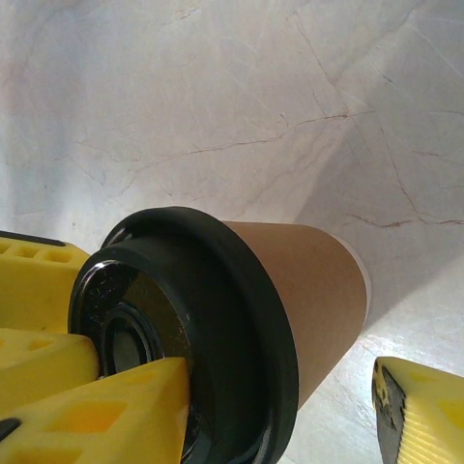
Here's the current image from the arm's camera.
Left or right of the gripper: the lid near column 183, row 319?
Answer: left
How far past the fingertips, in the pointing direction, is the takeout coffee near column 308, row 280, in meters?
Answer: approximately 0.038 meters
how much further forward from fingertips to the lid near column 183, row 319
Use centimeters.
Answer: approximately 0.5 centimeters
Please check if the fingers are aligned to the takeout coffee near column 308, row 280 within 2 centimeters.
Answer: yes
